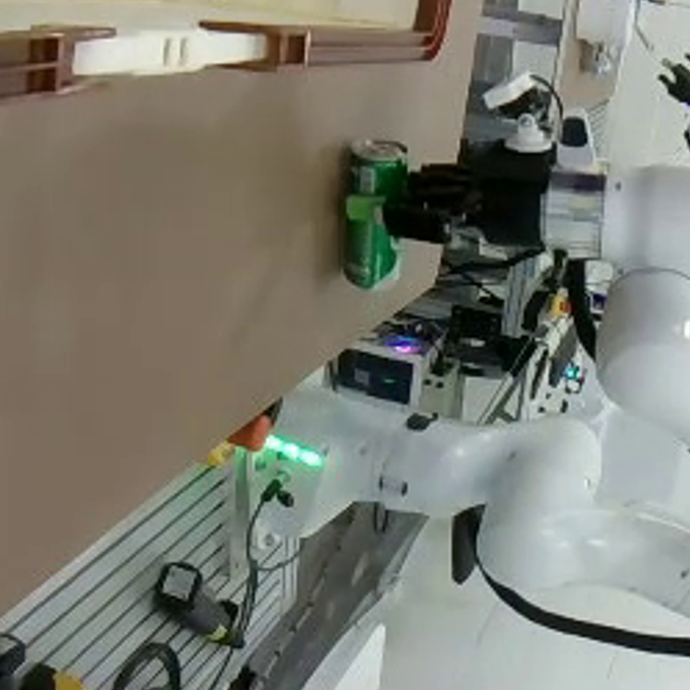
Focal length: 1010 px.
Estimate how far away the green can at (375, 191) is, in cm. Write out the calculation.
Real span ≈ 13.9 cm
Opposite edges: (366, 287), (380, 138)
Span in pixels = √((380 − 366)² + (287 − 138)²) = 150 px
Distance = focal length × real span ÷ span in pixels = 1010 × 13.9 ÷ 150 = 93.6 cm
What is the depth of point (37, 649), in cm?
82.3
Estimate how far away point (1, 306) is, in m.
0.471
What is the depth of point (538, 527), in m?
1.050
